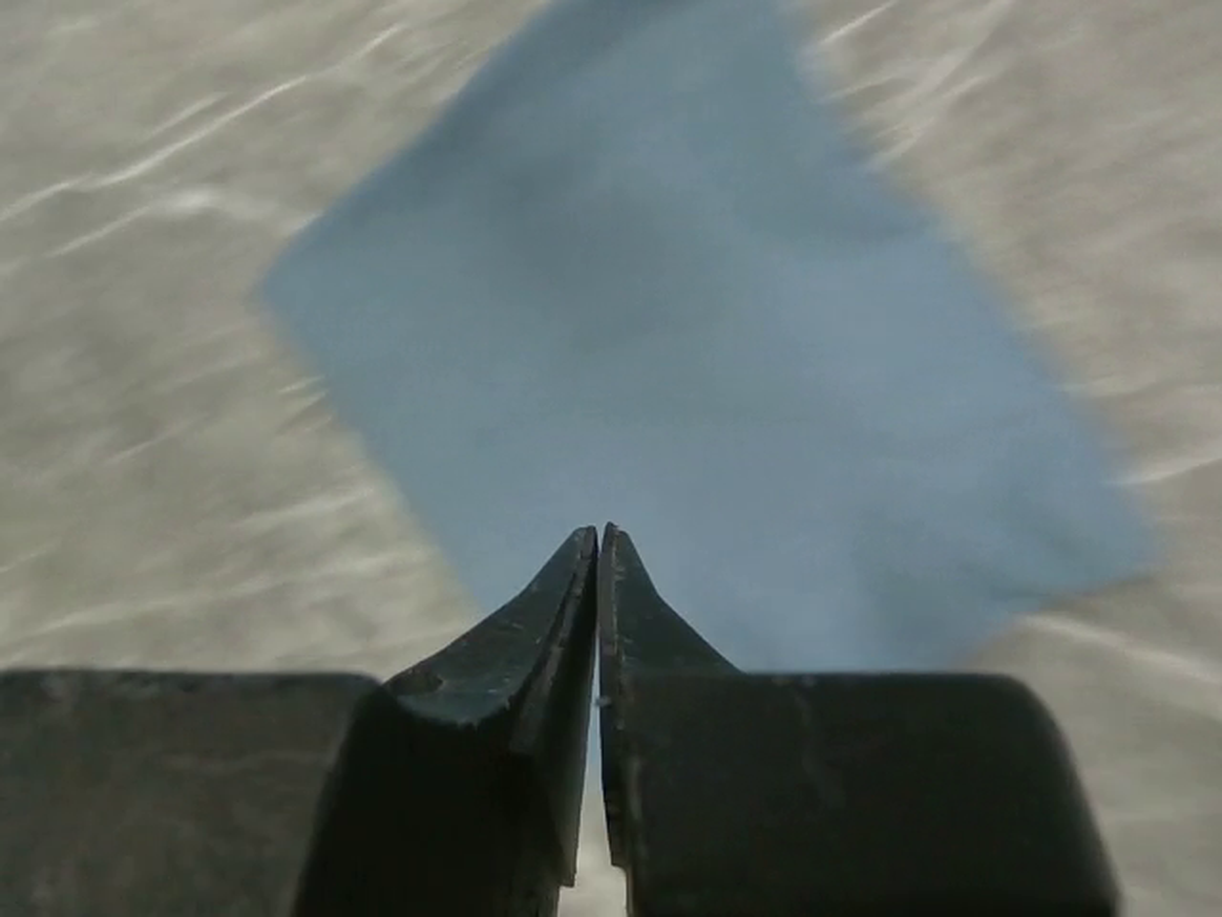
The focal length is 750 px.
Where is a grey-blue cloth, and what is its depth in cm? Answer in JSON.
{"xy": [634, 297], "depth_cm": 29.9}
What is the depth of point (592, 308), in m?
0.30
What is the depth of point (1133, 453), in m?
0.26
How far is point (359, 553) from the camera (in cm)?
32.2
